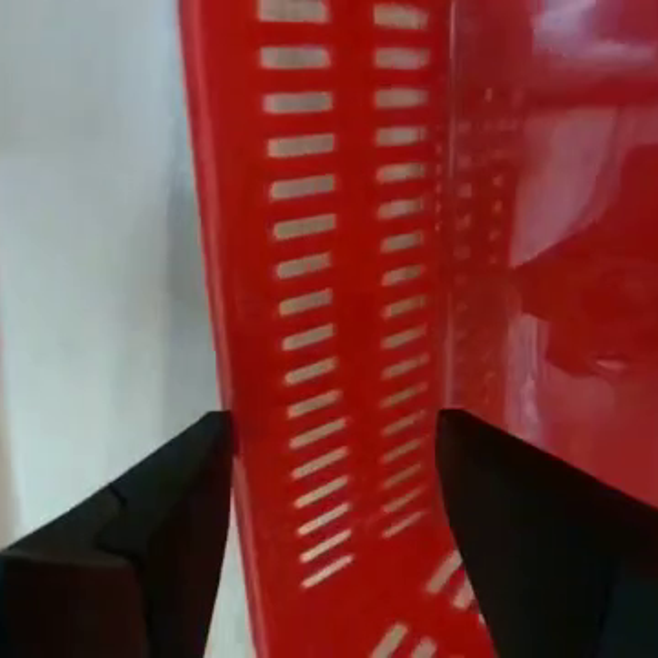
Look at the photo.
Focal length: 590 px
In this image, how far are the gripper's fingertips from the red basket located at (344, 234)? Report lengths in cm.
3.9 cm.
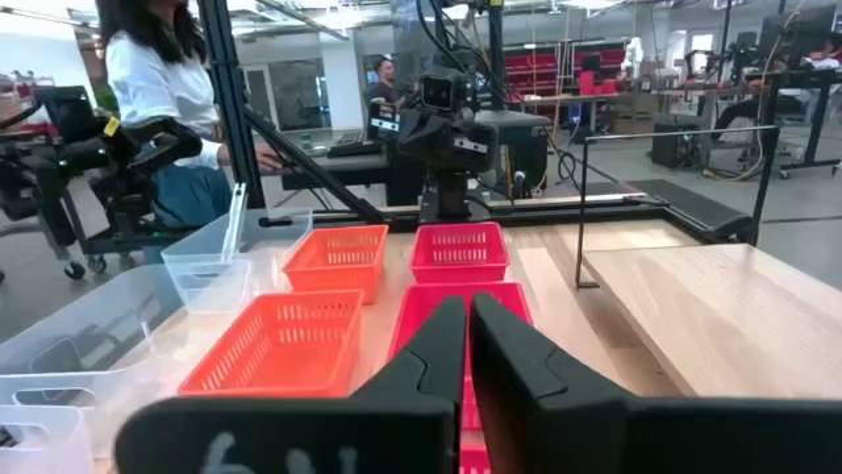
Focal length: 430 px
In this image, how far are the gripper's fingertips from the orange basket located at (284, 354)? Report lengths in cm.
37.7 cm.
